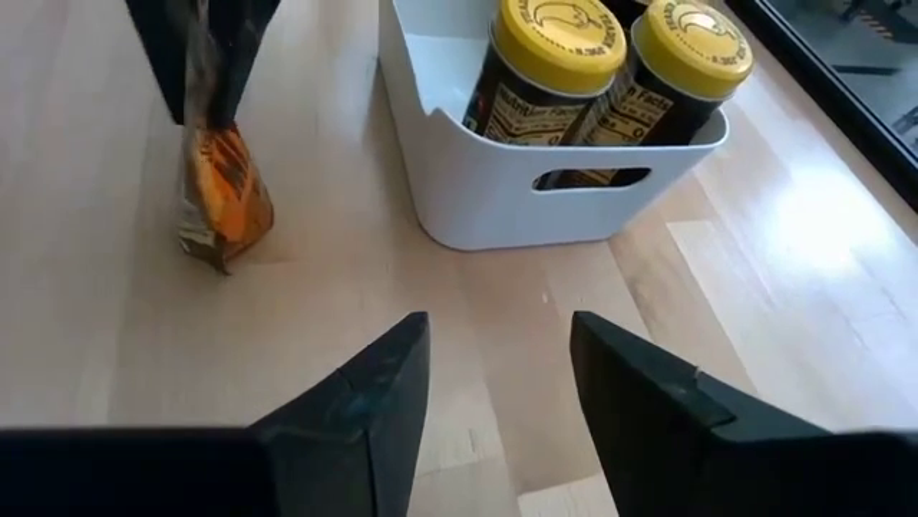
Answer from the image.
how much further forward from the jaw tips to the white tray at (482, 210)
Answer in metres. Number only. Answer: 0.103
